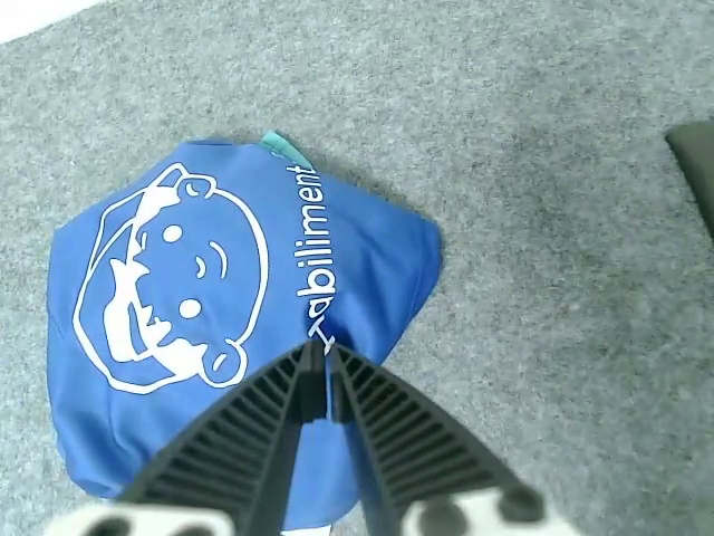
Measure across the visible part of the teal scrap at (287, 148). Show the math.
True size ≈ 3.7 cm
Edges: (264, 135), (309, 162)
Size in the image = √((309 - 264)² + (162 - 135)²) = 52 px
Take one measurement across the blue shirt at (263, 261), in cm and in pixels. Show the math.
True size ≈ 22.5 cm
Edges: (48, 370), (384, 201)
Size in the image = √((384 - 48)² + (370 - 201)²) = 376 px
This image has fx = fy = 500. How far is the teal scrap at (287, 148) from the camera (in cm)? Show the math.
Distance from the camera = focal length · true size / size in the image = 500 · 3.7 / 52 = 35.6 cm
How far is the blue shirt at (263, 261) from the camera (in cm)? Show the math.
Distance from the camera = focal length · true size / size in the image = 500 · 22.5 / 376 = 29.9 cm
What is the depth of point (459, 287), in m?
0.307
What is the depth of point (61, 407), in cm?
28.8
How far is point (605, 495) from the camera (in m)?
0.273
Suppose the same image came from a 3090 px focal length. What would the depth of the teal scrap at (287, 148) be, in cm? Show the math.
Distance from the camera = focal length · true size / size in the image = 3090 · 3.7 / 52 = 219.9 cm
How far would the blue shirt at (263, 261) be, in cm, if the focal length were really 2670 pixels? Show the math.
Distance from the camera = focal length · true size / size in the image = 2670 · 22.5 / 376 = 159.8 cm
